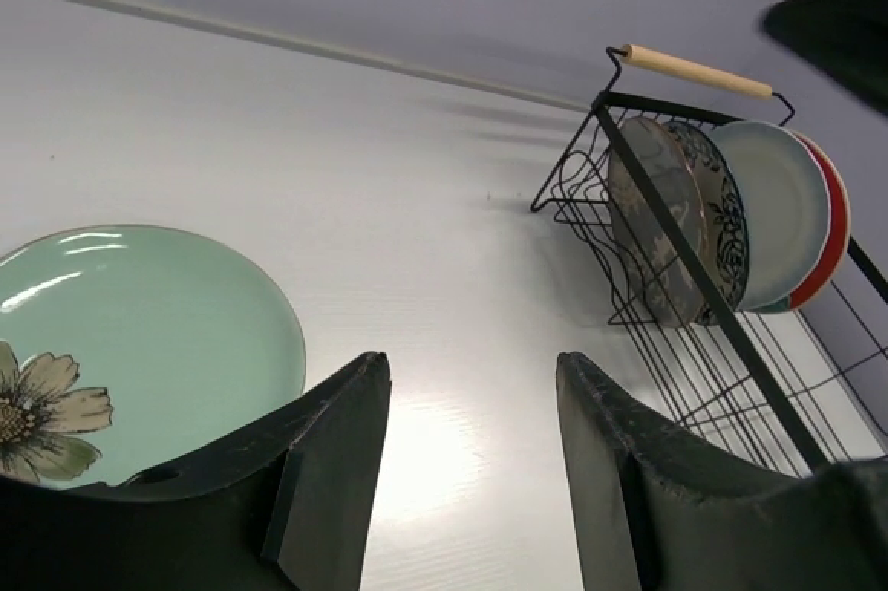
To reach the pale green plate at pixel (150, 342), the hand has to go left.
Along the gripper's pointing direction, the pale green plate lies ahead of the fingertips by 14.1 cm.
